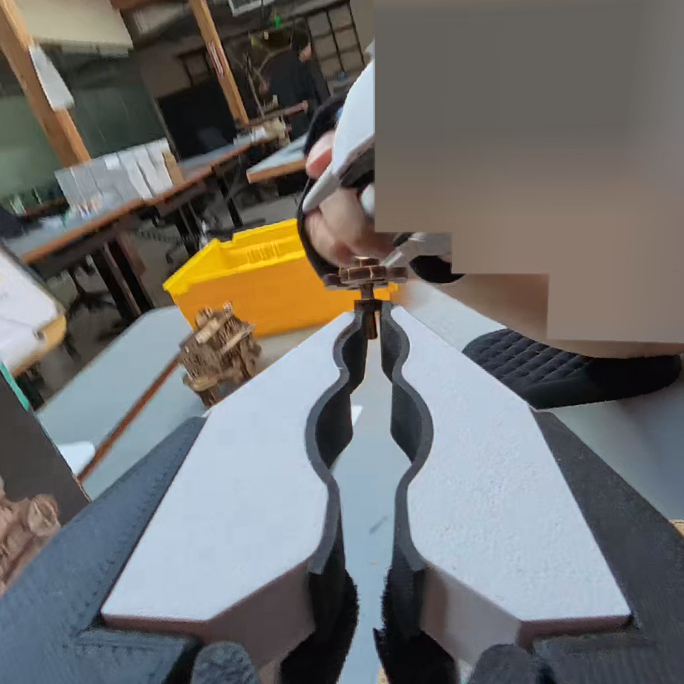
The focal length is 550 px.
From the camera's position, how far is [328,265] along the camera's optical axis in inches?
10.32

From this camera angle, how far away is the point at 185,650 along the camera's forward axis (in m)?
0.062

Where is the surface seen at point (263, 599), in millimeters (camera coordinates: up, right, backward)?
(-32, -9, -67)

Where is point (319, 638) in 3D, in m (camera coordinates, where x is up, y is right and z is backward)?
(-0.167, -0.012, -0.302)

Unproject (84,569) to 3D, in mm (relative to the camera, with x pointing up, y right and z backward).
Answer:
(-29, -33, -72)

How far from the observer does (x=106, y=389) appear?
750 millimetres

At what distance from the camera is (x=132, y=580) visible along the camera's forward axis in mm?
70

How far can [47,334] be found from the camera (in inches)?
21.94

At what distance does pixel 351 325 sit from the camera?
122mm

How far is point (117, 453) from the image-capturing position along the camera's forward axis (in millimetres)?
583

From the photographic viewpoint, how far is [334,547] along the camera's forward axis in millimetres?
74

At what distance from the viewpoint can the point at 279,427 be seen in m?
0.094
